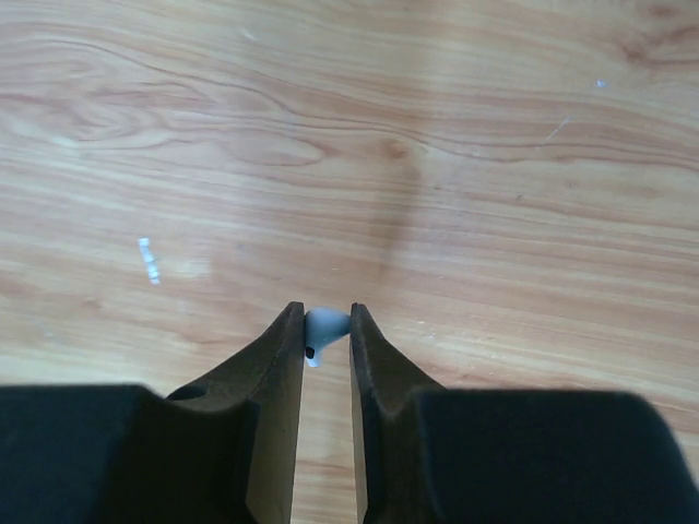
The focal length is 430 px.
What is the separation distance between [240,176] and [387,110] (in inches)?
2.83

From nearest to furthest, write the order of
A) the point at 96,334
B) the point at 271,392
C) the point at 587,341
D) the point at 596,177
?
the point at 271,392 → the point at 596,177 → the point at 587,341 → the point at 96,334

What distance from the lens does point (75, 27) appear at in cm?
17.3

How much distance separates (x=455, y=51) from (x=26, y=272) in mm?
243

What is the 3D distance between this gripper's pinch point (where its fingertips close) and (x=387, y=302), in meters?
0.072

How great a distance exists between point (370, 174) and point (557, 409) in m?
0.163

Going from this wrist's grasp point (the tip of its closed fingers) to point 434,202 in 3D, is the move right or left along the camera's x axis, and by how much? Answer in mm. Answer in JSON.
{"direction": "right", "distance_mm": 46}

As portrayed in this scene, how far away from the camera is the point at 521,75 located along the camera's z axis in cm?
16.5

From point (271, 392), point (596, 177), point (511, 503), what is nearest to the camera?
point (511, 503)

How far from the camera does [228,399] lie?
6.9cm

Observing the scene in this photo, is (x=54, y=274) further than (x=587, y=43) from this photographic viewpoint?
Yes

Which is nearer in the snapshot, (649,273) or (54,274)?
(649,273)

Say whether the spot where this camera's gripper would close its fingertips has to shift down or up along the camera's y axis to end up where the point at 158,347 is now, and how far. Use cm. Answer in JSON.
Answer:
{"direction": "down", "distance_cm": 3.1}

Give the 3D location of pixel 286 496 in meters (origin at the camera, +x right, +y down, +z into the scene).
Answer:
(-0.014, 0.055, 0.098)

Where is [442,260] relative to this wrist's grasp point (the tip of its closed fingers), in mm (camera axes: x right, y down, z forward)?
(52, -19, 53)

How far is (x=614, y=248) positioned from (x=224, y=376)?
184mm

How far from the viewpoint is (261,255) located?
0.211m

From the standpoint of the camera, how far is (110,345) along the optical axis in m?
0.246

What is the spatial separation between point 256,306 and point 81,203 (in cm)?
10.0

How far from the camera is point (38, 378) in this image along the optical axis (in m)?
0.264

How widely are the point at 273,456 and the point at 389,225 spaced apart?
5.29 inches

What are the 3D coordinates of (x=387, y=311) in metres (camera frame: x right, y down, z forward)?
(0.021, 0.027, 0.218)

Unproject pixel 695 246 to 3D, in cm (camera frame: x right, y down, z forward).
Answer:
(15.6, -0.6, 18.8)

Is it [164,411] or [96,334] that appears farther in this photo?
[96,334]

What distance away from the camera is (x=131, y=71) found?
17.9 cm

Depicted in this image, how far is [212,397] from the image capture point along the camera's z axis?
0.228ft

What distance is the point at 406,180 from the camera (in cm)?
18.8
